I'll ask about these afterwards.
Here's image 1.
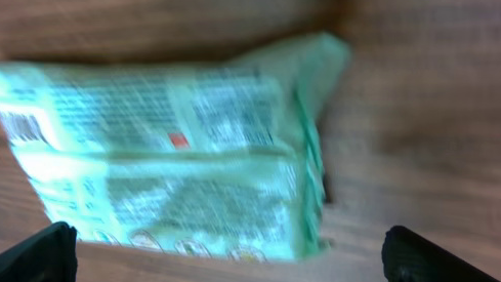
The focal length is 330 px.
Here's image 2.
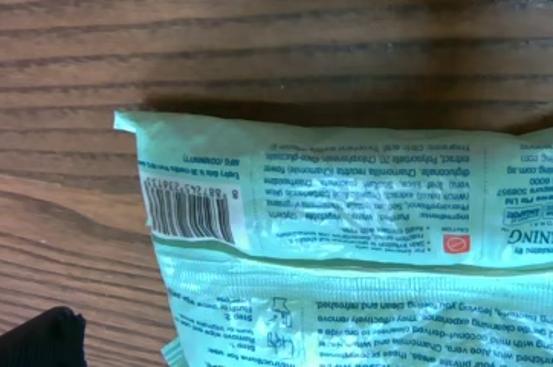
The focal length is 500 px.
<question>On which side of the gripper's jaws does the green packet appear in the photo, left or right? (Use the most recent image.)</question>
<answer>right</answer>
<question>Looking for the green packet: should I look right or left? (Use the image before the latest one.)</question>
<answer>left</answer>
